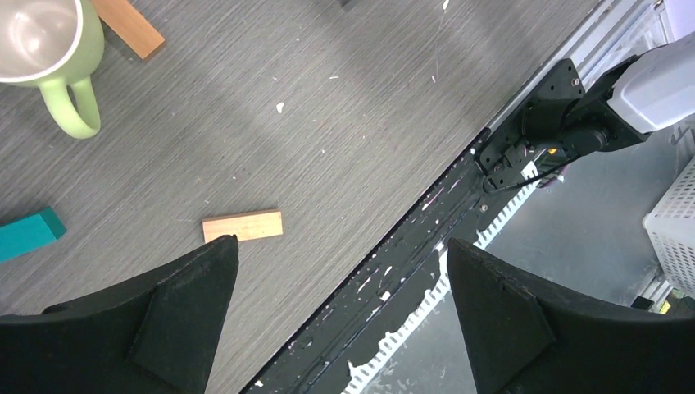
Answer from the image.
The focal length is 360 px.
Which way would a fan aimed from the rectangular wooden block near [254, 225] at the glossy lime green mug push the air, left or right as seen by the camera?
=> left
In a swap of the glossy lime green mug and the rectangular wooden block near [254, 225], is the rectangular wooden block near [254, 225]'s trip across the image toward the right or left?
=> left
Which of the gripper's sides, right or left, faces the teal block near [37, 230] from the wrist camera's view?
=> left
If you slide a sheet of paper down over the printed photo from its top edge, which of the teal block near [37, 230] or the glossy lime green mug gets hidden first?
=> the glossy lime green mug
